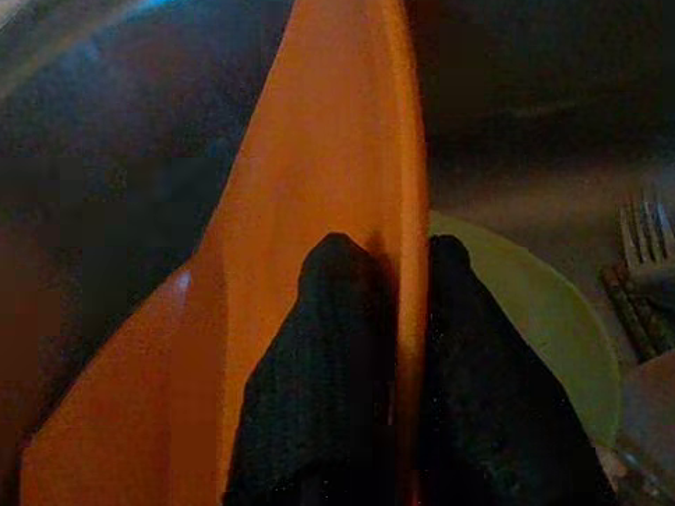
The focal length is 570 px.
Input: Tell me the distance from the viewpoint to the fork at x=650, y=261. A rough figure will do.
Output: about 11 in
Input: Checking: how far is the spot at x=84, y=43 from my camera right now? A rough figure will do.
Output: about 10 in
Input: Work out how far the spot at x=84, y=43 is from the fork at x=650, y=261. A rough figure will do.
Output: about 12 in
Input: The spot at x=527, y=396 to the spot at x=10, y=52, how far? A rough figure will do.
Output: about 11 in
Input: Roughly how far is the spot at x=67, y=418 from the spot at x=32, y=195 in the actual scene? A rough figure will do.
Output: about 4 in
